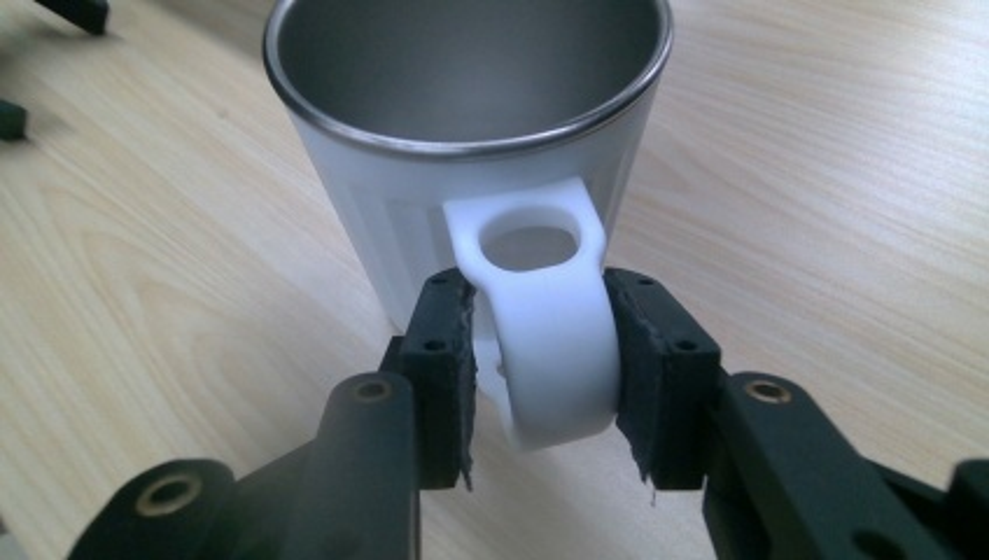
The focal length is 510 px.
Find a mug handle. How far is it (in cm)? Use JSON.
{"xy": [553, 397], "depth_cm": 8.7}
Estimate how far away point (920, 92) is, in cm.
24.0
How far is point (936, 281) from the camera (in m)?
0.185
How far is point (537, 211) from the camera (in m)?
0.101
